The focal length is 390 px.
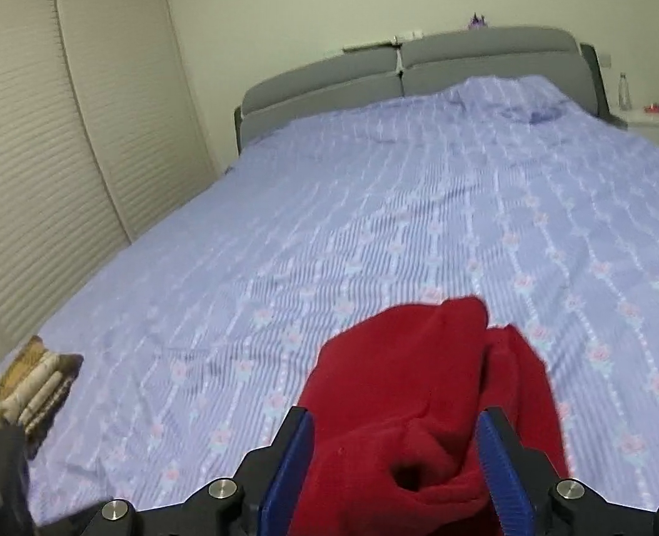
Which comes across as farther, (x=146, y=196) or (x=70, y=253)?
(x=146, y=196)

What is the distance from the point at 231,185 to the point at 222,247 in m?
0.643

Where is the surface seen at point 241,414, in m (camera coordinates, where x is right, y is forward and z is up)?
(-0.090, 0.357, -0.140)

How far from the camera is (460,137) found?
981mm

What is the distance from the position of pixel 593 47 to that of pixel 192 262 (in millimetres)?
1942

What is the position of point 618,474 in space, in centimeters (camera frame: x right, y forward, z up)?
(19.5, 18.3, -14.0)

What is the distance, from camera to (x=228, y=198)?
3.832 feet

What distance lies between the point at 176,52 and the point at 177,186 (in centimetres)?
93.0

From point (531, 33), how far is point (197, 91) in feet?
6.542

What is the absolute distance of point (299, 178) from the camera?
1.084 m

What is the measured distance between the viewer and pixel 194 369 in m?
0.438

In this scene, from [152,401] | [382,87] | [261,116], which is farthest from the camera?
[261,116]

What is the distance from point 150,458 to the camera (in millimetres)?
343

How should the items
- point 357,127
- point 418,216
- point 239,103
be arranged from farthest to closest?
point 239,103, point 357,127, point 418,216

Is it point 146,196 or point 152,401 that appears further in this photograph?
point 146,196

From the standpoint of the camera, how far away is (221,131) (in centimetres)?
238.6

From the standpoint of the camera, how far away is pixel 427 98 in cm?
148.4

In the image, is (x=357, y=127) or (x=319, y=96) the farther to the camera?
(x=319, y=96)

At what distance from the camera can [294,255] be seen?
2.023 ft

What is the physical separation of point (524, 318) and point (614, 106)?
2007mm

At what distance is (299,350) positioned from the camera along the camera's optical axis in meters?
0.408

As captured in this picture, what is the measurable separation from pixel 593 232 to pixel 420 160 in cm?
53.2

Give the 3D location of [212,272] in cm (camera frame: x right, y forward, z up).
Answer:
(-21.4, 68.3, -0.4)
